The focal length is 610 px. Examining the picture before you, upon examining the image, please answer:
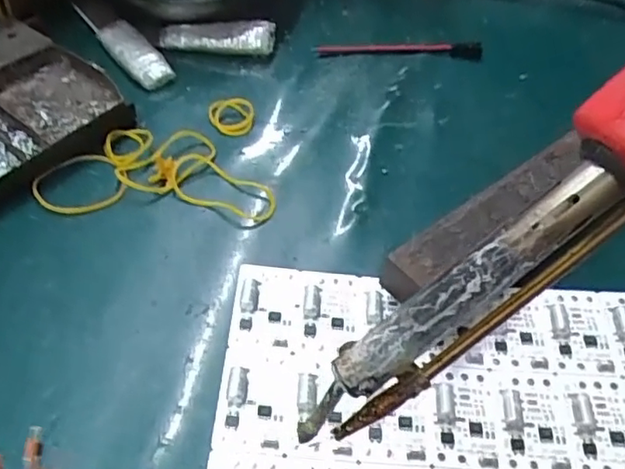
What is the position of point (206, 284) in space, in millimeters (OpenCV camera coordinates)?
(-45, 21, 258)

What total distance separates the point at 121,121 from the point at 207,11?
0.096 metres

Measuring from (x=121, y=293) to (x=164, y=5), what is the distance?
0.609 feet

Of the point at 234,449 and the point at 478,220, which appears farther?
the point at 478,220

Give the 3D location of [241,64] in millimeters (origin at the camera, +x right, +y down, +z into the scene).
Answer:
(-42, -101, 362)

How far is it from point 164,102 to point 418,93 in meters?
0.142

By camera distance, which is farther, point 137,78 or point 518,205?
point 137,78

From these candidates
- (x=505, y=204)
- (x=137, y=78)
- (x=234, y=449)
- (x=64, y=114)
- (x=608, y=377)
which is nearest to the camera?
(x=234, y=449)

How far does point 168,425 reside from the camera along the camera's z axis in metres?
0.217

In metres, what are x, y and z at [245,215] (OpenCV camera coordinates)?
(-0.031, -0.009, 0.281)

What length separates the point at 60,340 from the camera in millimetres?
235

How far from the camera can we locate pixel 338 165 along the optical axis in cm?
30.7

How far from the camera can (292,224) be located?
28.0cm

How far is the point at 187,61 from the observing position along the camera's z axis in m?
0.364

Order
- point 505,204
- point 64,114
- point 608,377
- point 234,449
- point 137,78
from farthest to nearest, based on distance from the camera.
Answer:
point 137,78 → point 64,114 → point 505,204 → point 608,377 → point 234,449

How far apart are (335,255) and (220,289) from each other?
5.3 cm

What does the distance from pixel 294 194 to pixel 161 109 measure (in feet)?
0.318

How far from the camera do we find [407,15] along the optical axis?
0.403 m

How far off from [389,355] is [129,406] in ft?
0.367

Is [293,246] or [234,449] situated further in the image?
[293,246]

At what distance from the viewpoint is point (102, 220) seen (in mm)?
277

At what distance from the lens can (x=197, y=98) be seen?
0.338 metres

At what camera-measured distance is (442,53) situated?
14.73 inches
